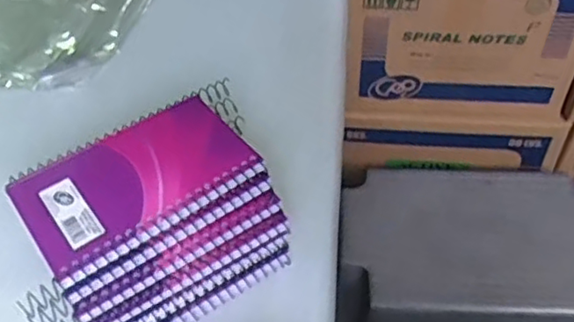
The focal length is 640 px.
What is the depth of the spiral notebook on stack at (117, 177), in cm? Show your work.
Edge pixels: (30, 235), (221, 118)
Real span ≈ 13.4 cm
Span in the image = √((221 − 30)² + (235 − 118)²) = 224 px
Distance = focal length × real span ÷ span in the image = 640 × 13.4 ÷ 224 = 38.3 cm
